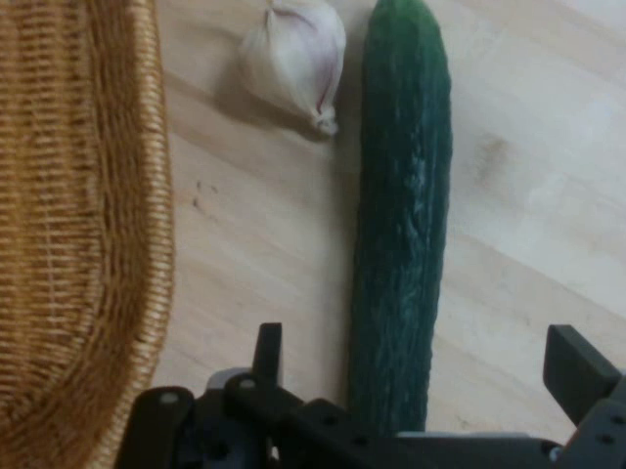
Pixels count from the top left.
What's the 3D distance the spot at (585, 219) to the spot at (518, 189)? Reply in plain English.
The vector from the spot at (585, 219) to the spot at (518, 189) has a length of 3.3 cm.
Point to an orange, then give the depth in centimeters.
The camera can't see the orange from here.
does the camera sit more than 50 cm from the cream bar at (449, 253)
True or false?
I don't see the cream bar anywhere in the frame.
Are the camera and the spot at (411, 184) less than 10 cm apart? True or false?
False.
What is the distance between the camera and the cucumber at (401, 216)? Reply in plain English.
In this image, the depth of the cucumber at (401, 216) is roughly 24.0 cm.
